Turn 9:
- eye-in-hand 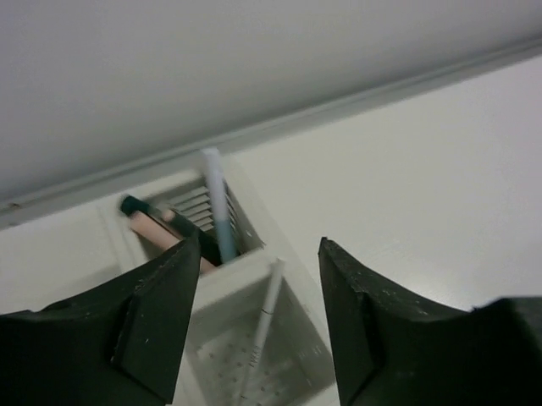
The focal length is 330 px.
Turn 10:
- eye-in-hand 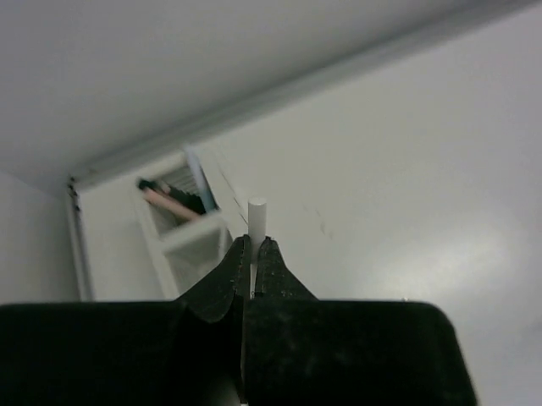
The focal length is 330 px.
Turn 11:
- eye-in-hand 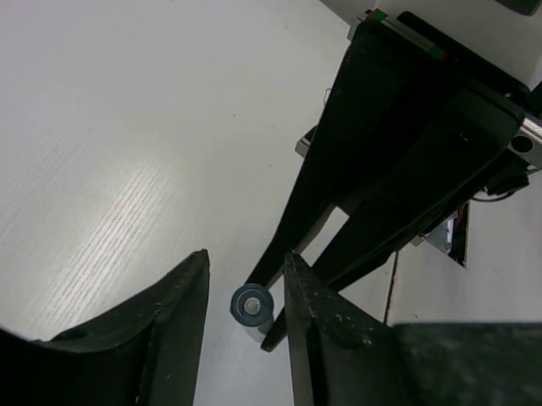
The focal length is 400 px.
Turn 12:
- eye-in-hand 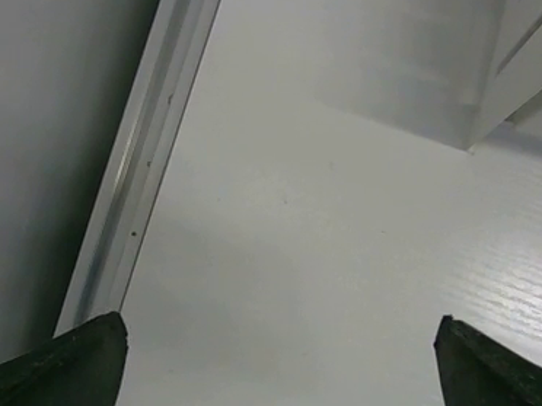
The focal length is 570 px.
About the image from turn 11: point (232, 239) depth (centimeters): 44.4
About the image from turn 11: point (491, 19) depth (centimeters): 11.7
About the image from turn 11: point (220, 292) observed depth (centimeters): 41.2
